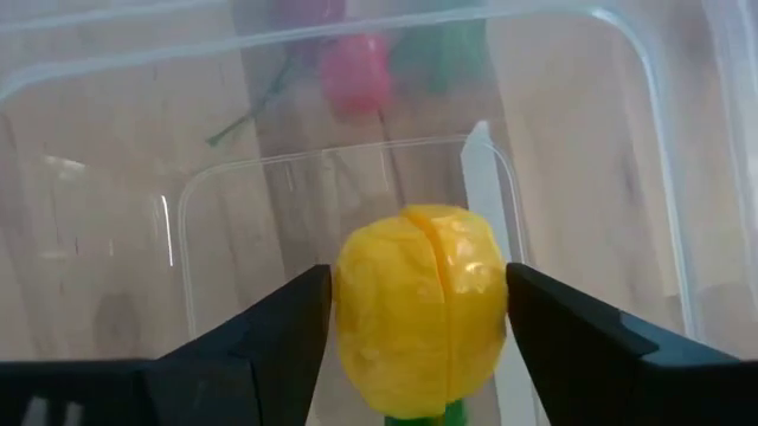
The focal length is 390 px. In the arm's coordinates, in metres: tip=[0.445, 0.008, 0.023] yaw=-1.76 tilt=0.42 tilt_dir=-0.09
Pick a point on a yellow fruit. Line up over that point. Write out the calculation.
Yellow fruit: at (421, 310)
Where the gripper would land: (423, 279)
Error right in the image ≈ -0.002 m
Error up in the image ≈ -0.006 m
Image right, in the arm's axes = (cos(yaw), sin(yaw)) = (cos(-1.76), sin(-1.76)) = (-0.188, -0.982)
Image up, in the arm's axes = (-sin(yaw), cos(yaw)) = (0.982, -0.188)
Move = error right × image right + error up × image up = -0.002 × (-0.188, -0.982) + (-0.006) × (0.982, -0.188) = (-0.006, 0.003) m
Goal = tip + move = (0.445, 0.008) + (-0.006, 0.003) = (0.439, 0.011) m
Distance to move = √((-0.006)² + 0.003²) = 0.007 m
Lined up to begin with (within 0.02 m)? 0.007 < 0.02, so yes
